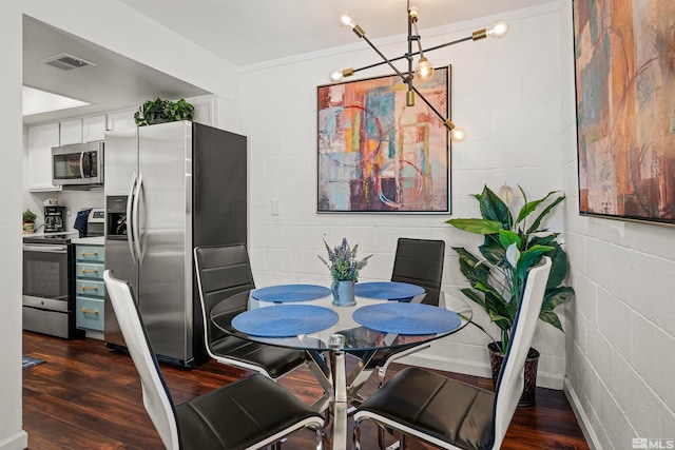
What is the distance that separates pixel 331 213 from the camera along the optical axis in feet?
11.2

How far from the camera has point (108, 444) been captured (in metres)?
2.02

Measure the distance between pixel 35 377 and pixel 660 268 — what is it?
150 inches

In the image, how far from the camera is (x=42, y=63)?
295cm

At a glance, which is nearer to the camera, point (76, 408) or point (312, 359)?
point (312, 359)

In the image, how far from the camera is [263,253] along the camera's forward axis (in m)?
3.72

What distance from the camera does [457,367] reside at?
2957 millimetres

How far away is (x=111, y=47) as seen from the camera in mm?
2652

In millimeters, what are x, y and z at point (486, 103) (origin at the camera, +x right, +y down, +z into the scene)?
(1126, -915, 2885)

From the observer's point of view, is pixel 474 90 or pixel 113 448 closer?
pixel 113 448

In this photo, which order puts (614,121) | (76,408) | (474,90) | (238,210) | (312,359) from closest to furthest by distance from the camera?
(614,121) → (312,359) → (76,408) → (474,90) → (238,210)

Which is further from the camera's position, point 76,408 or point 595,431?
point 76,408

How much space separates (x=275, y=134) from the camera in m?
3.66

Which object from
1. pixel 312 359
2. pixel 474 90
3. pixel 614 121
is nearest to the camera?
pixel 614 121

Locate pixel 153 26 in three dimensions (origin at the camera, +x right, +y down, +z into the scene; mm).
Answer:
(-1416, -1526, 2941)

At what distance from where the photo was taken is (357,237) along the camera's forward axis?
10.9 ft

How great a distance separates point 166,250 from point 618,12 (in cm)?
312

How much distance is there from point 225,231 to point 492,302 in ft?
7.40

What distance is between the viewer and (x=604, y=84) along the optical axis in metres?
1.56

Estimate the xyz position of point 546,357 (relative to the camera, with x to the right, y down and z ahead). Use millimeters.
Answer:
(1480, 939, 2701)

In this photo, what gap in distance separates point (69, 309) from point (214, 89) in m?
2.59

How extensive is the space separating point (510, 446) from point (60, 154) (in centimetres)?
511

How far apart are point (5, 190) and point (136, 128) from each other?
4.72 feet
